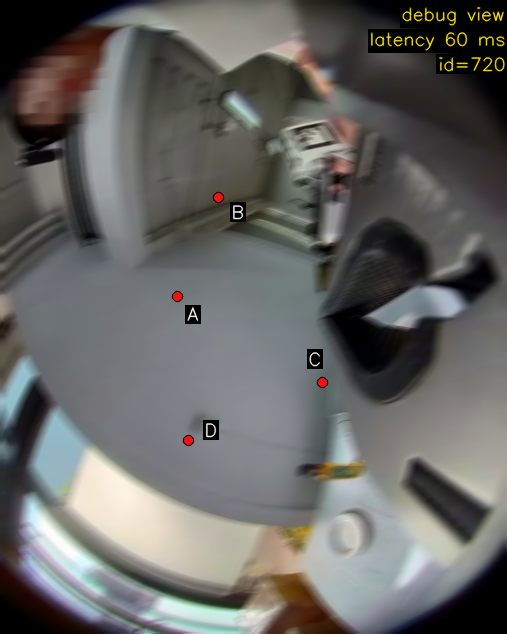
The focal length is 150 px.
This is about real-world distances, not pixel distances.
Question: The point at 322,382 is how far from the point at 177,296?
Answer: 112.9 cm

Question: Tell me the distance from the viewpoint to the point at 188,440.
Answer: 51.2 cm

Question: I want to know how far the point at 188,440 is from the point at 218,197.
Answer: 330.3 cm

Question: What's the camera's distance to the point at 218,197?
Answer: 229.9 cm

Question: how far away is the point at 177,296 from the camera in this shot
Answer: 103.6 cm

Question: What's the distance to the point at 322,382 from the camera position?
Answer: 78.2 cm

